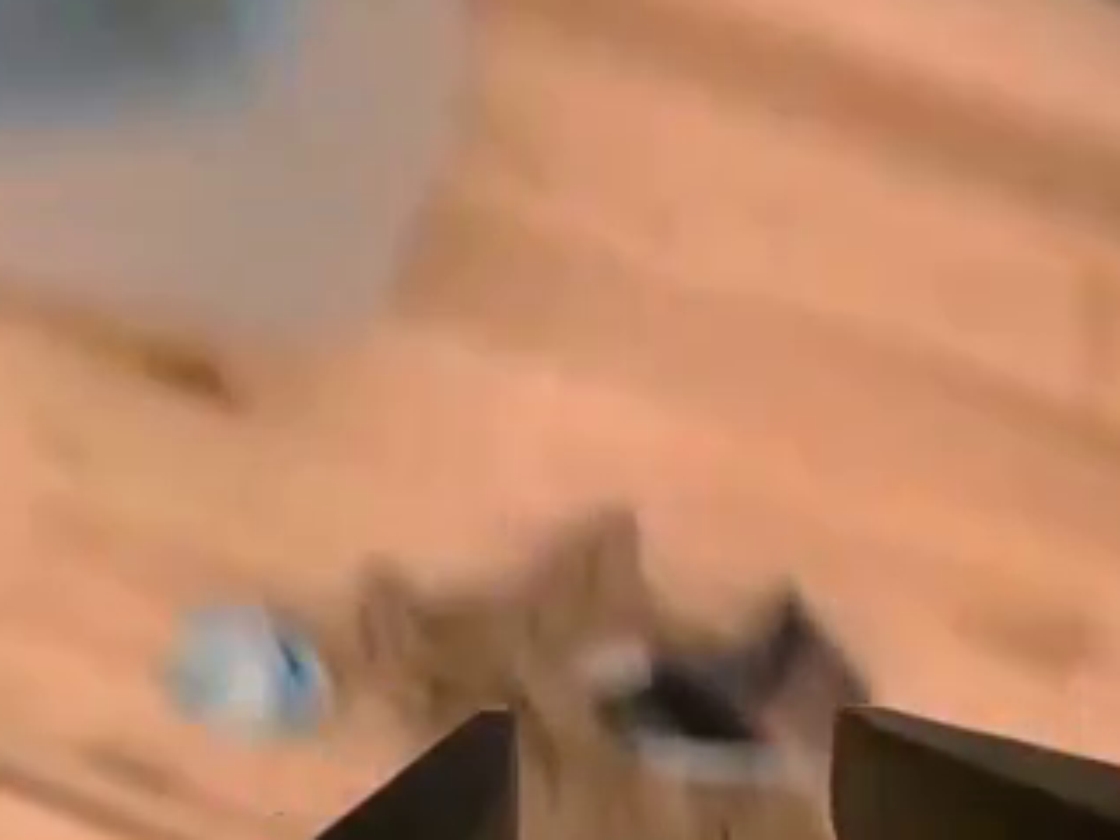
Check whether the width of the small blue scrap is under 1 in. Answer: no
